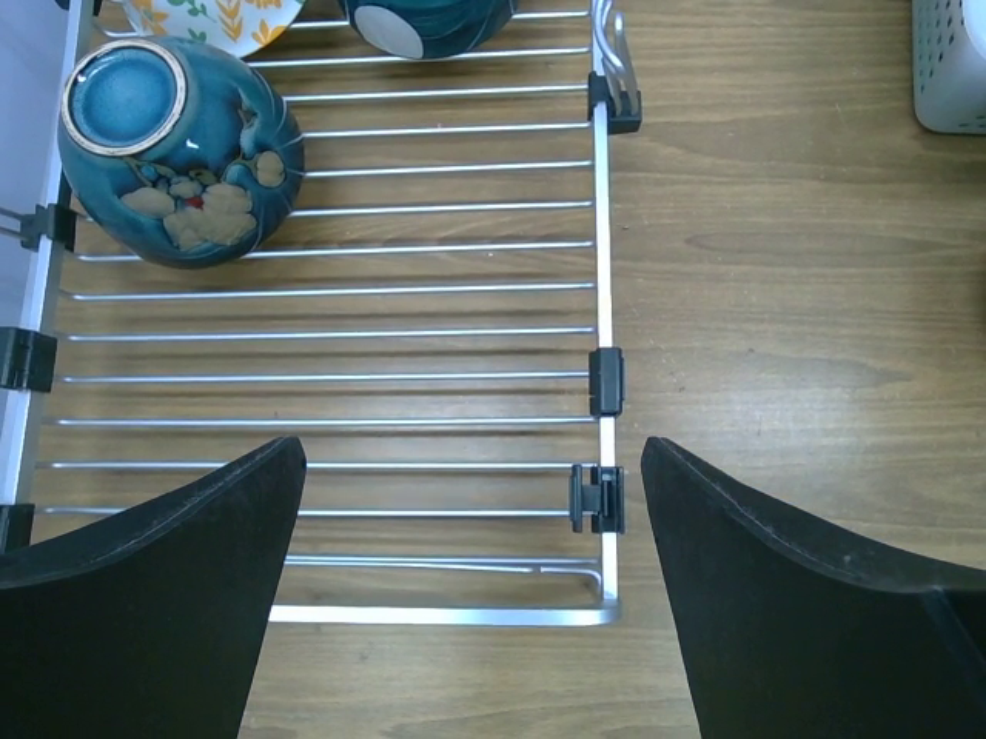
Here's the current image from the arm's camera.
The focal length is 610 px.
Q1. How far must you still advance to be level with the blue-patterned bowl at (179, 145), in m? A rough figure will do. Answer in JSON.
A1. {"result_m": 0.18}

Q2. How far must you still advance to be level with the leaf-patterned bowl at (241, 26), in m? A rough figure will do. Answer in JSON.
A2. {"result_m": 0.29}

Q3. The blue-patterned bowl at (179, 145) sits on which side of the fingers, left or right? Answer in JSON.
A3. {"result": "left"}

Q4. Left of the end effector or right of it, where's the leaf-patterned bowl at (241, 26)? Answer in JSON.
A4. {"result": "left"}

